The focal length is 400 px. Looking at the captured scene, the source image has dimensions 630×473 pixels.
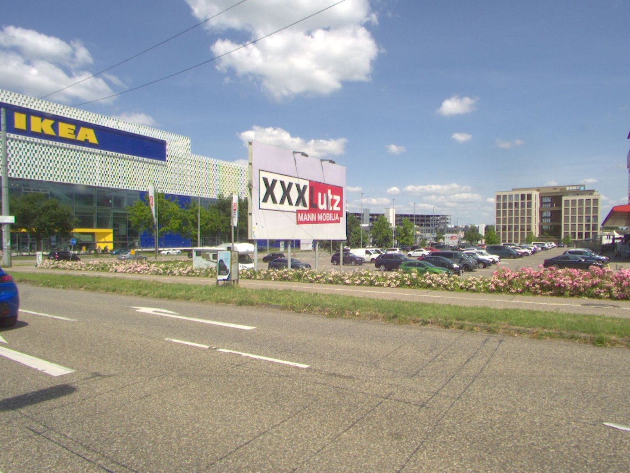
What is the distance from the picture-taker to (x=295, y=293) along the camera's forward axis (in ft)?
35.9

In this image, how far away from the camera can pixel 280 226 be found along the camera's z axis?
19.5 meters

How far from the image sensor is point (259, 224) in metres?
18.3

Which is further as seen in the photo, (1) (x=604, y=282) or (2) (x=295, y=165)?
(2) (x=295, y=165)

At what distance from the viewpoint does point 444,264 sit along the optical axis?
3486cm

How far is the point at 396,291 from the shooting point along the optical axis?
12.3 metres

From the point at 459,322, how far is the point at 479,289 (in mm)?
4937

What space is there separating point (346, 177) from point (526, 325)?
1821 centimetres

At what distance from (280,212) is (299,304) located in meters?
10.2

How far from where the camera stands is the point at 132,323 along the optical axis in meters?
8.19

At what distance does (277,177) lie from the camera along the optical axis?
1928cm

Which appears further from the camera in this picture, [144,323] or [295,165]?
[295,165]

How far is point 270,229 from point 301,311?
32.0ft

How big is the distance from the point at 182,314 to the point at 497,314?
272 inches

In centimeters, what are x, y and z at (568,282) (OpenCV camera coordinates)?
(689, 121, 1065)

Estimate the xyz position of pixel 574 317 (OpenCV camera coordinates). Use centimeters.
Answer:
(494, 148, 746)

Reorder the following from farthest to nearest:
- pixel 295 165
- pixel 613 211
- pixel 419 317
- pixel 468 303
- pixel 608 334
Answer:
pixel 613 211
pixel 295 165
pixel 468 303
pixel 419 317
pixel 608 334

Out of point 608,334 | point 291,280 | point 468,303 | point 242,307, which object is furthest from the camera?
point 291,280

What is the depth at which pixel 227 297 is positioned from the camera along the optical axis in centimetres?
1113

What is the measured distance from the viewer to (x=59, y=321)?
27.3 feet

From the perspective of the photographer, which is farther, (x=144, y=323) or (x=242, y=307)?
(x=242, y=307)

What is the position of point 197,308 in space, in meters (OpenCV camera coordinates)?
(-2.96, 1.75, 10.21)

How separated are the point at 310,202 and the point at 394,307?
518 inches
